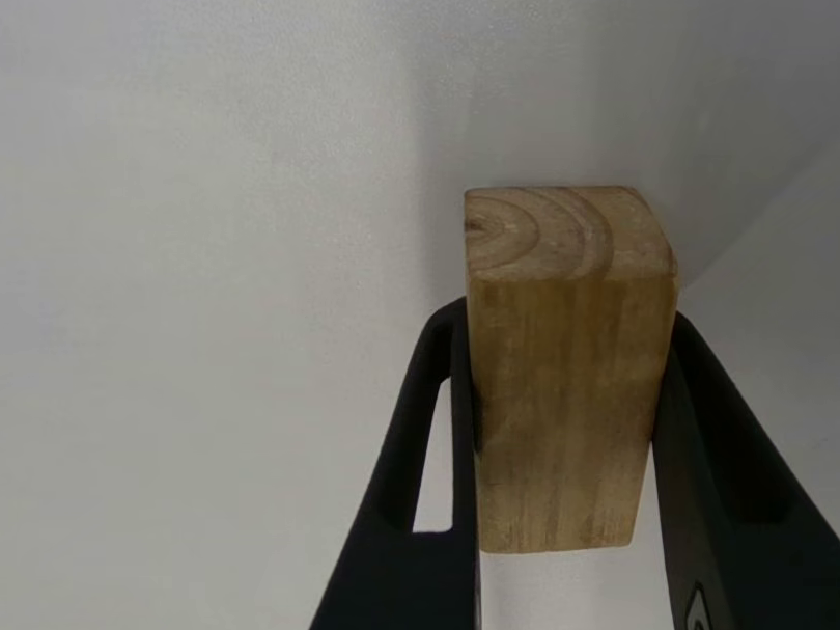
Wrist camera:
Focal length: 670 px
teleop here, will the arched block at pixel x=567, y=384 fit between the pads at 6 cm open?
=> yes
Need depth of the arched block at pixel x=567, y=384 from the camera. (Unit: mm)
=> About 91 mm from the camera.
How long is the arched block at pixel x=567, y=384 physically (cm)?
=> Maybe 6.0 cm.
